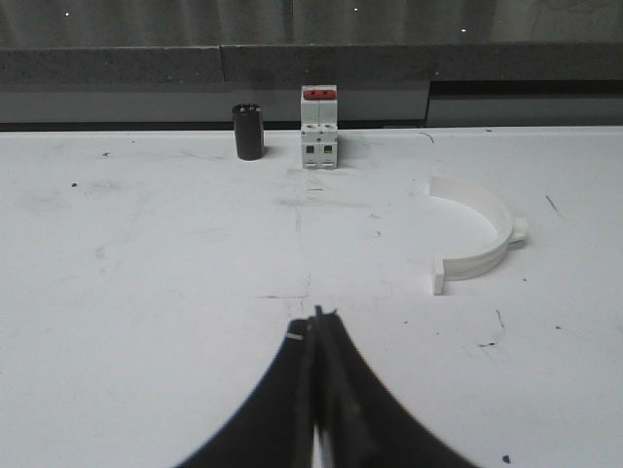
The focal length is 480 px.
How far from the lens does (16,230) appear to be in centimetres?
41.0

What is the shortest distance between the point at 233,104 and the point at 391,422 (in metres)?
0.525

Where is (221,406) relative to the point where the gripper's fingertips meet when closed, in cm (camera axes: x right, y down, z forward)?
(-5.2, 7.0, 15.3)

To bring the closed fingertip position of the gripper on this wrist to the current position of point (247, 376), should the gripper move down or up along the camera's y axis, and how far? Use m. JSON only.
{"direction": "down", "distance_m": 0.059}

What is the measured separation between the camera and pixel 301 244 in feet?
1.272

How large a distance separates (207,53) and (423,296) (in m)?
0.340

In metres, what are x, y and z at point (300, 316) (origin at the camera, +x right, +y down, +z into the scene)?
(-0.006, 0.063, 0.323)

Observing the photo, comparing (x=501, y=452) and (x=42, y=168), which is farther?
(x=42, y=168)

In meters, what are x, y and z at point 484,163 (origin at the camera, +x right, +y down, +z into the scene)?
(0.179, -0.060, 0.491)

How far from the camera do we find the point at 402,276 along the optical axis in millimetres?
354

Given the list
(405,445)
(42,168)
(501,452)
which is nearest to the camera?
(405,445)

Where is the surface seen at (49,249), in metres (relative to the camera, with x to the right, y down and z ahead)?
(-0.208, 0.021, 0.388)

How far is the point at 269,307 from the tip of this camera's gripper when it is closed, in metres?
0.217

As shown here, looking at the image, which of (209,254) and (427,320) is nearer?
(427,320)

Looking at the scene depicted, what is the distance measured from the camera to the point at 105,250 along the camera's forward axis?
0.386 m

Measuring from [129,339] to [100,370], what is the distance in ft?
0.084

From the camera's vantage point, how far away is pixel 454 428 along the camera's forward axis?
25.6cm

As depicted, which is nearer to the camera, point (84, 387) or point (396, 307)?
point (84, 387)

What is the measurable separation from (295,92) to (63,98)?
0.265 meters

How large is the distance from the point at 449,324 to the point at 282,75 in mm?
327

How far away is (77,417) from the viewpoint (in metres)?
0.265

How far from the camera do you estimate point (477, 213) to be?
420 millimetres

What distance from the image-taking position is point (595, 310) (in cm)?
32.3

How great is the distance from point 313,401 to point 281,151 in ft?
1.475

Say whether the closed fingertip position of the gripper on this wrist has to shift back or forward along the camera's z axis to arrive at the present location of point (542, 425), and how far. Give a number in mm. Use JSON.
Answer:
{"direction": "forward", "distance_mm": 140}

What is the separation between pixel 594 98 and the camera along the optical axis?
0.542 meters

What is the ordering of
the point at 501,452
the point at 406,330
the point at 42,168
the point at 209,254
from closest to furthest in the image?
the point at 501,452 < the point at 406,330 < the point at 209,254 < the point at 42,168
